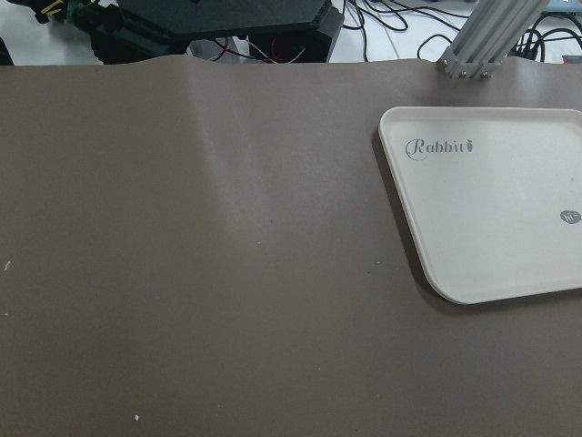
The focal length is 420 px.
Which of the spot at [53, 335] and the spot at [536, 283] is the camera farther from?
[a] the spot at [536, 283] [b] the spot at [53, 335]
a
Report the depth value at the spot at [74, 95].
[a] 15.4 in [b] 83.5 in [c] 27.1 in [d] 47.6 in
a
please estimate depth for the spot at [267, 137]
[a] 70.5 in [b] 145.9 in [c] 16.5 in [d] 34.1 in
c
What is the direct line distance between the spot at [53, 335] and the spot at [536, 283]?
[a] 8.6 in [b] 16.5 in
b
what depth is the spot at [155, 114] at
[a] 10.2 in [b] 15.8 in
b
How distant is the spot at [74, 95] from the spot at [361, 227]?
[a] 3.2 in [b] 6.0 in [c] 11.6 in
c
